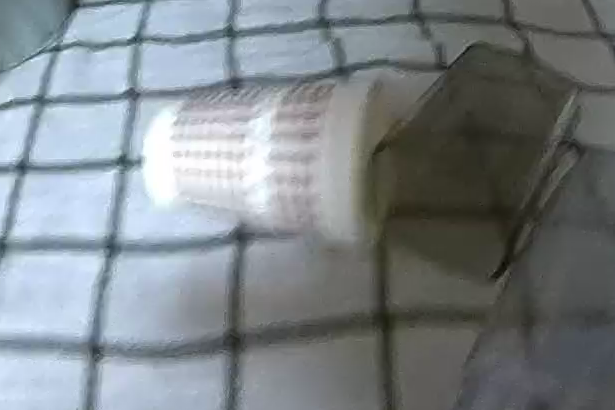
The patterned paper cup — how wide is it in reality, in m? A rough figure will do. 0.06 metres
